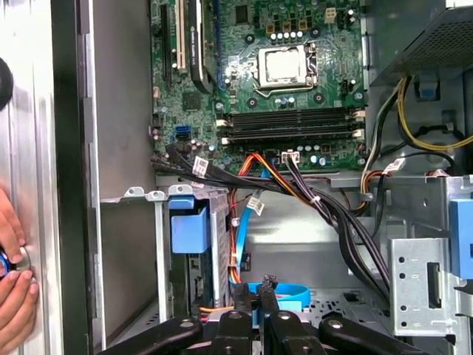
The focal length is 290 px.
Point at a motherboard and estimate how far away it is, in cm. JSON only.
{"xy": [255, 75], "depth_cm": 33.7}
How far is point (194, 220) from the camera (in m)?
0.204
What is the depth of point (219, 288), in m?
0.216
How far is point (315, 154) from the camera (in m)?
0.327
